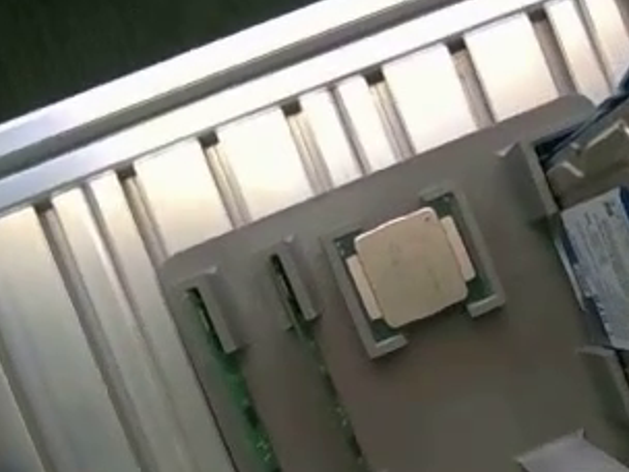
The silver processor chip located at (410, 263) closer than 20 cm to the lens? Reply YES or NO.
NO.

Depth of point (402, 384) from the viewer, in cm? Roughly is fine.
The depth is 36 cm.

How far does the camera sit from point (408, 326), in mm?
The depth is 357 mm.

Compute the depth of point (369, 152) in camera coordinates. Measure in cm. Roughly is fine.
It's about 37 cm away.

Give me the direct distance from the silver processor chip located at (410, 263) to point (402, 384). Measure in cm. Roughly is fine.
Roughly 5 cm in a straight line.

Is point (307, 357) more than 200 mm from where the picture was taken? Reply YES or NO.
YES.

